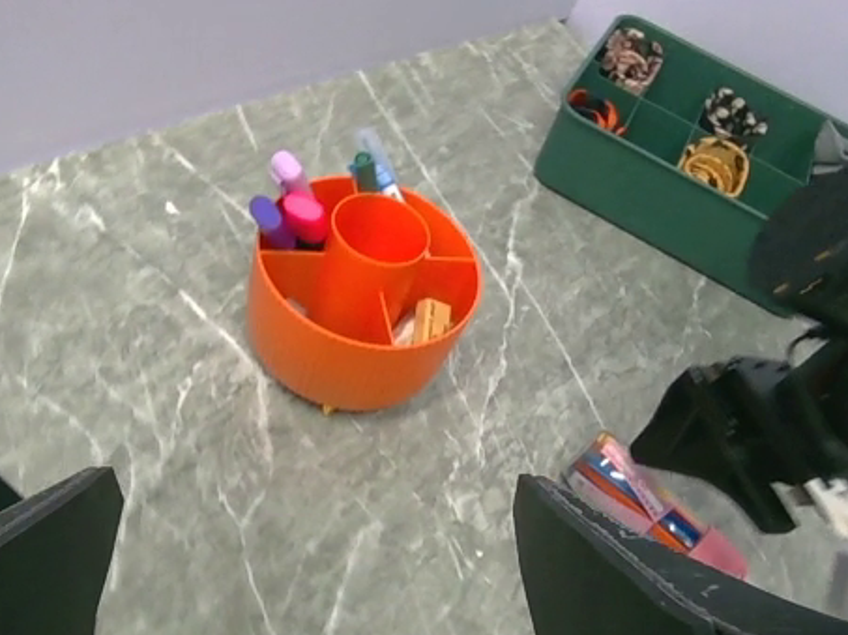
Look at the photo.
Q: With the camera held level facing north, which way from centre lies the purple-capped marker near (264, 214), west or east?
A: west
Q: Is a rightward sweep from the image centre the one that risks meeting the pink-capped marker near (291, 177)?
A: no
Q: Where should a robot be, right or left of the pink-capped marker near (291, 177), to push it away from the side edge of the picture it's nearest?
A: left
